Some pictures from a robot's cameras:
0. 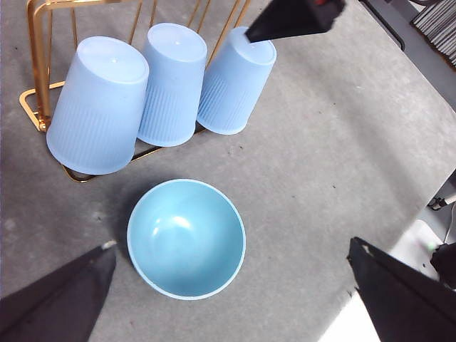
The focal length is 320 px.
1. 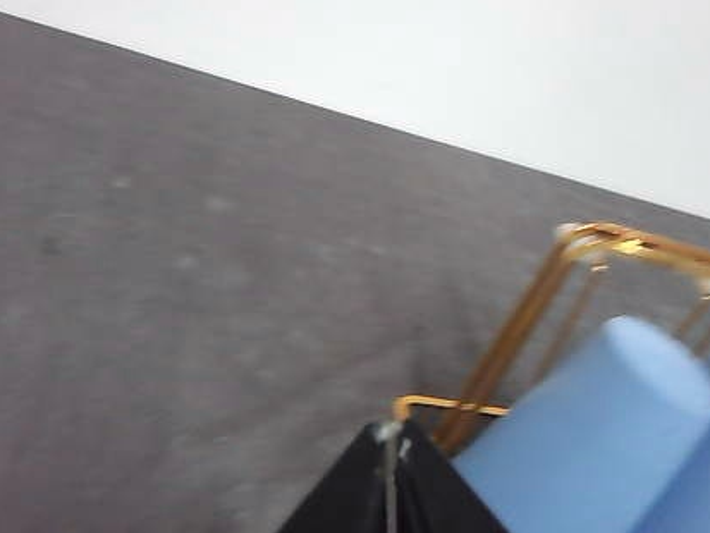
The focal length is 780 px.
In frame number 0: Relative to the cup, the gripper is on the right.
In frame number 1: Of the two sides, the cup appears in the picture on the right.
